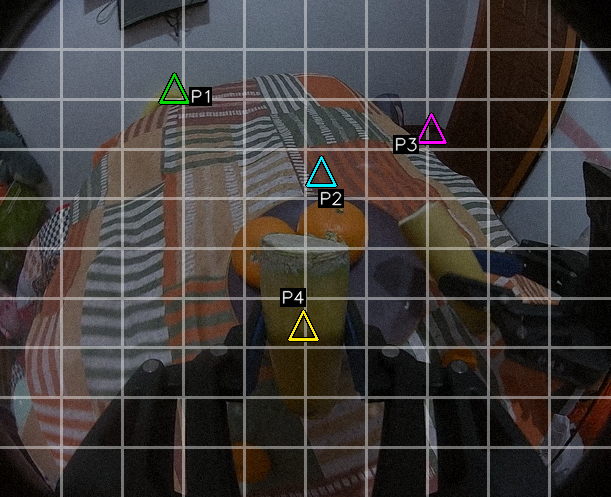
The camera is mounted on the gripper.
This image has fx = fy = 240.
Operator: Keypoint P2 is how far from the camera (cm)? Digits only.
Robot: 33.0
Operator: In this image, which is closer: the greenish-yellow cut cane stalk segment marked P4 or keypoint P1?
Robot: greenish-yellow cut cane stalk segment marked P4
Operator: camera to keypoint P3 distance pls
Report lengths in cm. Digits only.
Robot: 174.9
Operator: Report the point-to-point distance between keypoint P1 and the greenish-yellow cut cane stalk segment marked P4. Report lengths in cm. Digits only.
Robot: 124.4
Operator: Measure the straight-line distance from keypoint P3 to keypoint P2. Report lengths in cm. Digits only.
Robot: 206.0
